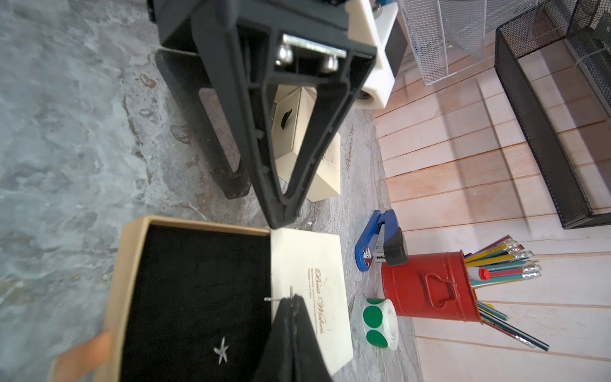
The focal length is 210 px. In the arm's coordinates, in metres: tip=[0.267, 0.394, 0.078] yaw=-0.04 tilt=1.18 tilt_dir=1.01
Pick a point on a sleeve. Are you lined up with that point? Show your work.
Sleeve: pixel (310, 264)
Where the gripper would land if lowered straight down: (215, 308)
Error right in the image: about 0.048 m
Error up in the image: about 0.027 m
Image right, in the arm's axes = (cos(yaw), sin(yaw)) = (cos(-0.04), sin(-0.04)) = (0.999, -0.040)
Image up, in the arm's axes = (-sin(yaw), cos(yaw)) = (0.040, 0.999)
Move = error right * image right + error up * image up = 0.048 * (0.999, -0.040) + 0.027 * (0.040, 0.999) = (0.049, 0.025) m
Target = tip + move = (0.267, 0.394) + (0.049, 0.025) = (0.316, 0.419) m
Length of the move = sqrt(0.049^2 + 0.025^2) = 0.055 m
Lined up (within 0.02 m)? 0.055 >= 0.02, so no
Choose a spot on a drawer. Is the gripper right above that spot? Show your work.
Drawer: pixel (130, 264)
Where the gripper would land if lowered straight down: (215, 308)
Error right in the image: about -0.058 m
Error up in the image: about 0.015 m
Image right, in the arm's axes = (cos(yaw), sin(yaw)) = (cos(-0.04), sin(-0.04)) = (0.999, -0.040)
Image up, in the arm's axes = (-sin(yaw), cos(yaw)) = (0.040, 0.999)
Move = error right * image right + error up * image up = -0.058 * (0.999, -0.040) + 0.015 * (0.040, 0.999) = (-0.057, 0.017) m
Target = tip + move = (0.267, 0.394) + (-0.057, 0.017) = (0.210, 0.411) m
Length of the move = sqrt((-0.057)^2 + 0.017^2) = 0.059 m
Lined up (within 0.02 m)? 0.059 >= 0.02, so no
